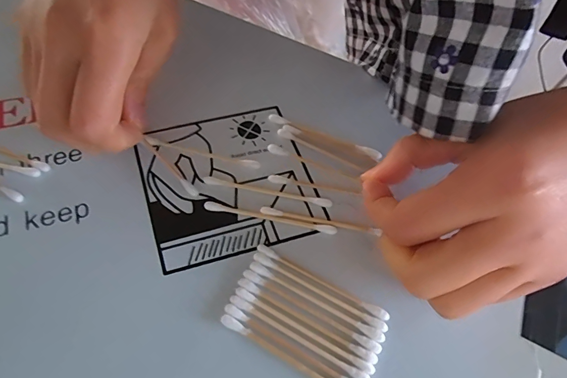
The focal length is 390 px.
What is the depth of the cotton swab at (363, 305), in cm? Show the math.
Opposite edges: (257, 250), (387, 320)
Actual size ≈ 7.3 cm
Size in the image = sqrt((387 - 257)^2 + (320 - 250)^2) = 148 px
Distance from the camera = focal length * actual size / size in the image = 390 * 7.3 / 148 = 19.2 cm
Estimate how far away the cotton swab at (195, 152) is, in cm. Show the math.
Opposite edges: (145, 139), (259, 166)
Actual size ≈ 6.9 cm
Size in the image = sqrt((259 - 145)^2 + (166 - 139)^2) = 117 px
Distance from the camera = focal length * actual size / size in the image = 390 * 6.9 / 117 = 23.0 cm
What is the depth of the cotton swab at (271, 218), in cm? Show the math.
Opposite edges: (203, 205), (337, 231)
Actual size ≈ 7.3 cm
Size in the image = sqrt((337 - 203)^2 + (231 - 205)^2) = 136 px
Distance from the camera = focal length * actual size / size in the image = 390 * 7.3 / 136 = 20.9 cm
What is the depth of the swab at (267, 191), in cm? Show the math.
Opposite edges: (203, 178), (332, 204)
Actual size ≈ 7.3 cm
Size in the image = sqrt((332 - 203)^2 + (204 - 178)^2) = 132 px
Distance from the camera = focal length * actual size / size in the image = 390 * 7.3 / 132 = 21.6 cm
